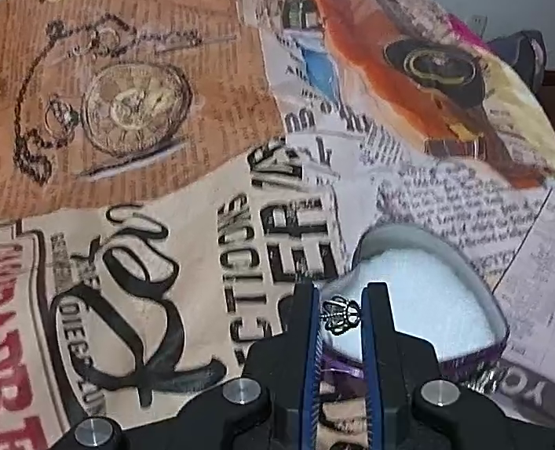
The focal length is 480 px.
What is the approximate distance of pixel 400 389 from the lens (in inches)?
3.26

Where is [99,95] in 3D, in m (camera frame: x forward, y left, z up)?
(0.510, 0.206, 0.142)

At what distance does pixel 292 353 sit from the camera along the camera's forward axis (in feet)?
0.313

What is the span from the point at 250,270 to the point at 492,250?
0.160 m

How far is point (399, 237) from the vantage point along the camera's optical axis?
271 mm

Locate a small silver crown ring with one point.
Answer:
[341, 316]

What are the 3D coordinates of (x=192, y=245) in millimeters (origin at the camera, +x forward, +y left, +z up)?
(307, 54, -14)

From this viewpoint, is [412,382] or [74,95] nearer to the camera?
[412,382]

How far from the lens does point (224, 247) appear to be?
28.6 cm

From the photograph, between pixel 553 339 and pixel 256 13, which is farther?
pixel 256 13

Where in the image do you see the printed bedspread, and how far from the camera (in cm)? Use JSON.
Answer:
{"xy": [123, 175], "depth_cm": 46.7}

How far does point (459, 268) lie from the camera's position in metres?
0.250

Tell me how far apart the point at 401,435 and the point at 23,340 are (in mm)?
230

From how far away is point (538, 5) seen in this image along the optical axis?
152.7cm

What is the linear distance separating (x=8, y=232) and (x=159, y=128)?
0.195 meters

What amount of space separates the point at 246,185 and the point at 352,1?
0.512 meters

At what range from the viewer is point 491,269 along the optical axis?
28.7 centimetres

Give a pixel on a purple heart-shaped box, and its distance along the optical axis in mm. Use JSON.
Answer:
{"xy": [437, 300], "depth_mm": 240}

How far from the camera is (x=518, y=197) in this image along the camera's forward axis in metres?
0.333

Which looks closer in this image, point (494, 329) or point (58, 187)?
point (494, 329)
